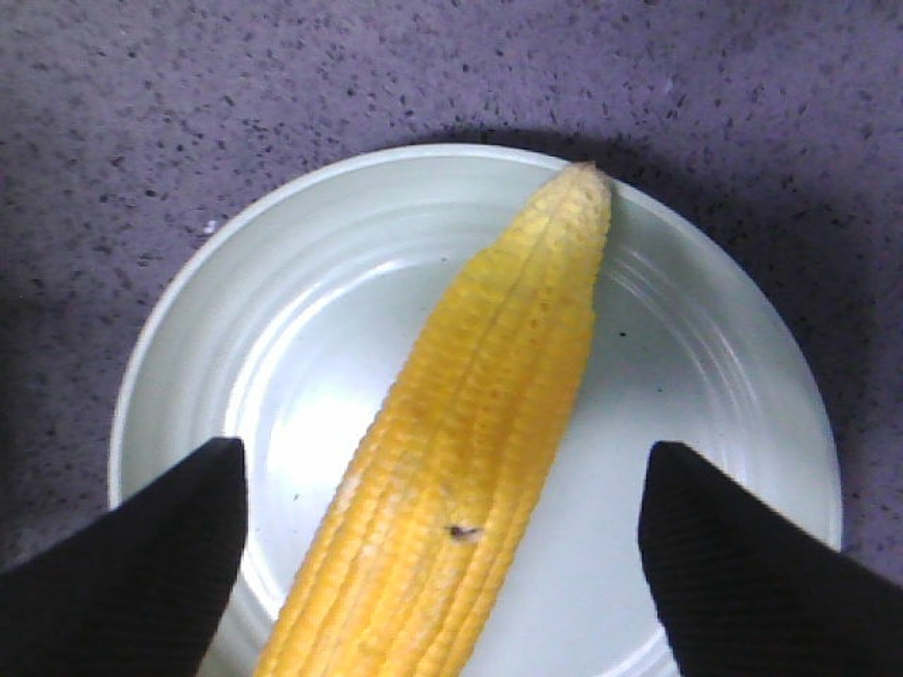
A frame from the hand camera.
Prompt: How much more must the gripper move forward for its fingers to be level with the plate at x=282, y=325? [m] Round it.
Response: 0.09 metres.

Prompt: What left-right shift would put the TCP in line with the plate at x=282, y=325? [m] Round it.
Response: 0.05 metres left.

